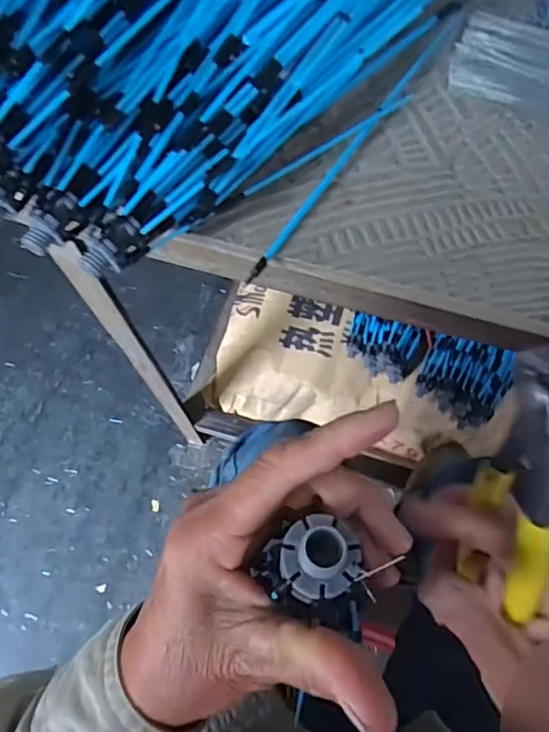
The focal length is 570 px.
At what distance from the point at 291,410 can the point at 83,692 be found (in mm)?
719

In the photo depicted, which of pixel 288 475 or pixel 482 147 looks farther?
pixel 482 147

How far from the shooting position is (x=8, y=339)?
114.6 centimetres

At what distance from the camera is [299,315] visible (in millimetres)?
934

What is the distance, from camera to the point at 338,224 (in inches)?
13.77

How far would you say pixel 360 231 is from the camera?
0.35 m

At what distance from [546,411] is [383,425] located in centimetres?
6.3

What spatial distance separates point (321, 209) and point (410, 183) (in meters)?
0.06

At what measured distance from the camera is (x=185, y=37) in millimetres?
324

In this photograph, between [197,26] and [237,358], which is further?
[237,358]

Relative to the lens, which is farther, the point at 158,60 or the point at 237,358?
the point at 237,358

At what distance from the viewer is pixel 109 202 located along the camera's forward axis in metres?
0.31

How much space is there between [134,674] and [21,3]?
1.031 feet

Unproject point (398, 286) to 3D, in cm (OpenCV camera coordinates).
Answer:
(7.2, -4.6, 33.2)

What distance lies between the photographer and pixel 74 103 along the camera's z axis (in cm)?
32.3

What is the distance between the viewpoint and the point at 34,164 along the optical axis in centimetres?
33.1

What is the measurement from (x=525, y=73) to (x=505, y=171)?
0.09 m

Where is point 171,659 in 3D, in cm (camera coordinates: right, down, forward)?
(-3.5, 10.0, 19.5)

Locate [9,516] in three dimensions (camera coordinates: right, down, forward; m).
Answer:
(-0.474, 0.269, 1.022)

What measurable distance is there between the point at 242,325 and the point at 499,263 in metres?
0.65

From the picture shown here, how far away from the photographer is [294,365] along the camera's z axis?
0.91 m

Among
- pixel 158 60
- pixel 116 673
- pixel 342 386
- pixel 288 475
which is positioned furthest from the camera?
pixel 342 386

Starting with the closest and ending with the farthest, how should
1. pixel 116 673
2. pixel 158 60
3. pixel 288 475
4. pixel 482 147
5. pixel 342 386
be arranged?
pixel 288 475 → pixel 116 673 → pixel 158 60 → pixel 482 147 → pixel 342 386
